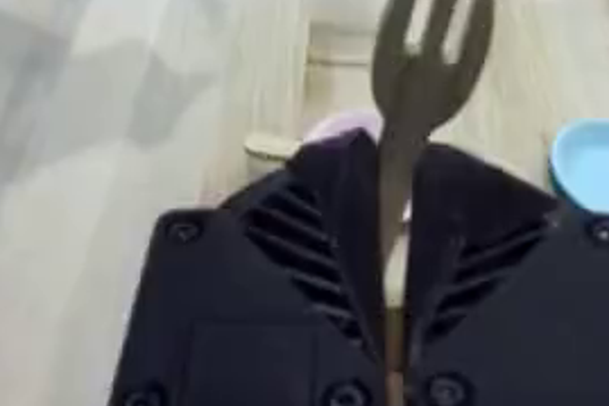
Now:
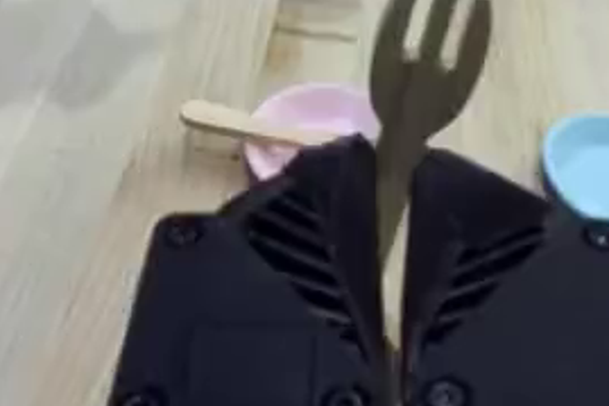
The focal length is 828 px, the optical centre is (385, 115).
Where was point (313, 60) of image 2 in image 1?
[346, 88]
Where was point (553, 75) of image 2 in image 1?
[552, 87]
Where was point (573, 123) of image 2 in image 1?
[574, 130]
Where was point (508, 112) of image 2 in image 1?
[518, 124]
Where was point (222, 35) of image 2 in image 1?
[264, 71]
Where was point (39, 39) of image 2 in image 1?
[109, 86]
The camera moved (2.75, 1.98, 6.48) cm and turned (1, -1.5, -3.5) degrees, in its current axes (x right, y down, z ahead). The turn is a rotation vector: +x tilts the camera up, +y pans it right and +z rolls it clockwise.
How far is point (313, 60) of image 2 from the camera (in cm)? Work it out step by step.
Match in image 1: (346, 88)
Lens distortion: small
Without the rotation = (346, 88) rotated by (-1, 1.5, 3.5) degrees = (369, 101)
Shift in x = 369 - 313 = 56 px
Pixels from centre = 369 - 385 = -16 px
Depth = (focal length * move right - pixels from centre * move ahead) / shift = (828 * 2.75 - (-16) * 6.48) / 56 = (2277 - (-103.68)) / 56 = 2380.68 / 56 = 42.5 cm
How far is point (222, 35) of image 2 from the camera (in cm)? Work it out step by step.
Match in image 1: (264, 71)
Lens distortion: small
Without the rotation = (264, 71) rotated by (-1, 1.5, 3.5) degrees = (289, 79)
Shift in x = 289 - 222 = 67 px
Pixels from centre = 289 - 385 = -96 px
Depth = (focal length * move right - pixels from centre * move ahead) / shift = (828 * 2.75 - (-96) * 6.48) / 67 = (2277 - (-622.08)) / 67 = 2899.08 / 67 = 43.3 cm
